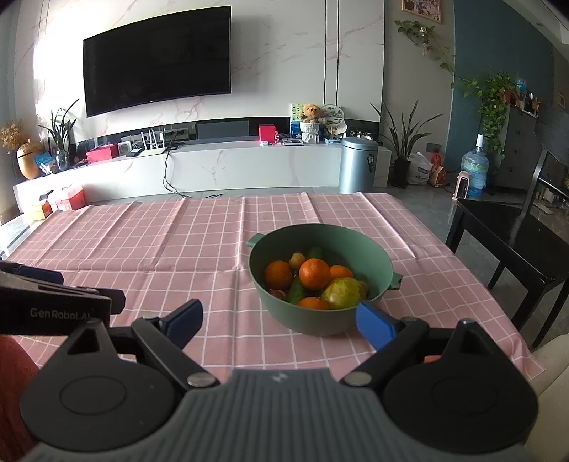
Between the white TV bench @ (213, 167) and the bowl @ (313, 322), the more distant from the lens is the white TV bench.
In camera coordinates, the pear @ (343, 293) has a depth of 32.6 centimetres.
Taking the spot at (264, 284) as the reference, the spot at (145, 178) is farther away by 135.6 centimetres.
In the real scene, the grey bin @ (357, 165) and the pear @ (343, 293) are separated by 146.7 centimetres, point to point.
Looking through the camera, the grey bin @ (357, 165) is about 162.4 centimetres away.
